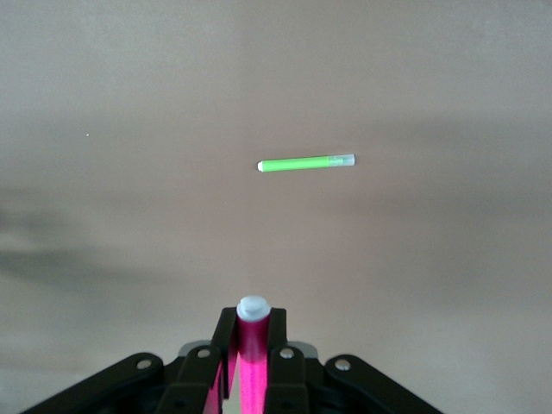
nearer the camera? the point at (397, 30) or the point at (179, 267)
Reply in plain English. It looks like the point at (397, 30) is nearer.
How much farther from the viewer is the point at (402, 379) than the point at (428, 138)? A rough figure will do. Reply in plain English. 17 centimeters behind.
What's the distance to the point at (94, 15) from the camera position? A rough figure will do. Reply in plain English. 41 centimeters, roughly.
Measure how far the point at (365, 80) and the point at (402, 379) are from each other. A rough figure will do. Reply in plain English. Straight line: 54 centimeters.
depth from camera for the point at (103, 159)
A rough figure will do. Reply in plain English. It's about 48 centimeters away.
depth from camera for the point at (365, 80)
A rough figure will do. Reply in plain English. Depth: 42 centimeters.
